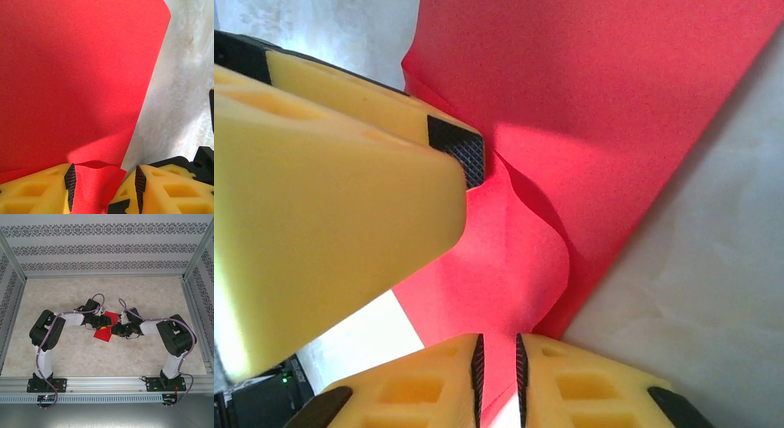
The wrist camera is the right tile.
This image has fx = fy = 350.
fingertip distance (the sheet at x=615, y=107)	0.07 meters
